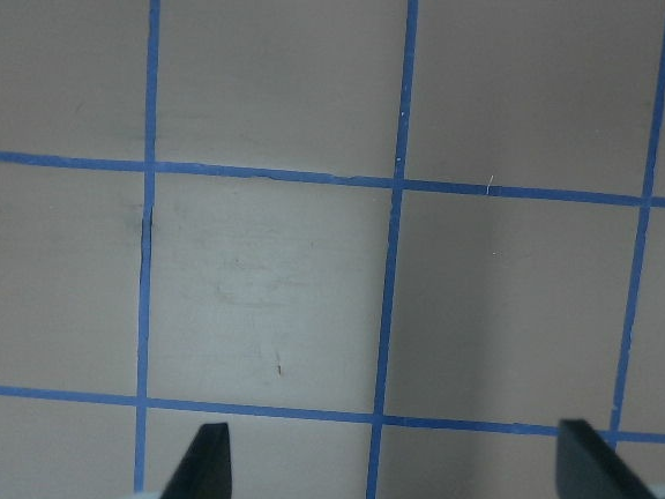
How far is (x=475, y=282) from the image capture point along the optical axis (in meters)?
0.52

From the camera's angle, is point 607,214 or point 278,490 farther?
point 278,490

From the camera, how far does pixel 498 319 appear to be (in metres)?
0.53

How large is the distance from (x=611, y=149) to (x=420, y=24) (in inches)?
8.53

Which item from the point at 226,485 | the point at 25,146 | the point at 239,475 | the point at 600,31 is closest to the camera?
the point at 226,485

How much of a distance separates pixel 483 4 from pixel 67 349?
1.724ft

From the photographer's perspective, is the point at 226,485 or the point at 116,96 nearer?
the point at 226,485

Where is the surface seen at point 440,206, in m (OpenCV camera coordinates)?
(0.105, -0.042, 0.513)

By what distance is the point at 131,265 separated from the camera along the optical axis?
0.53 metres

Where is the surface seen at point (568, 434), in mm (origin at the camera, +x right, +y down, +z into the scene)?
(61, 48, 138)

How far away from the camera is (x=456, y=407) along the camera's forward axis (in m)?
0.54

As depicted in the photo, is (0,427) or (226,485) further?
(0,427)

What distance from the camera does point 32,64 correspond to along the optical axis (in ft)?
1.68

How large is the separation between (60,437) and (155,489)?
0.363 ft

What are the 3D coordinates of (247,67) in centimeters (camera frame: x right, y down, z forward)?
(-8.0, -17.2, 50.4)

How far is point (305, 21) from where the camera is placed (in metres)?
0.50

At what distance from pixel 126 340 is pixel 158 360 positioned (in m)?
0.04

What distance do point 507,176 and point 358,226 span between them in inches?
5.95

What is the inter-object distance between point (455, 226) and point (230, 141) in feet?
0.76

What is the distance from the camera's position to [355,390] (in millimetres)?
541

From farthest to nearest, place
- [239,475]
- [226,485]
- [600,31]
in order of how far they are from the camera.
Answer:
[239,475]
[600,31]
[226,485]

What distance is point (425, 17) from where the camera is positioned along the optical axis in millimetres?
491

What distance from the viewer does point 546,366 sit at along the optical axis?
1.738ft
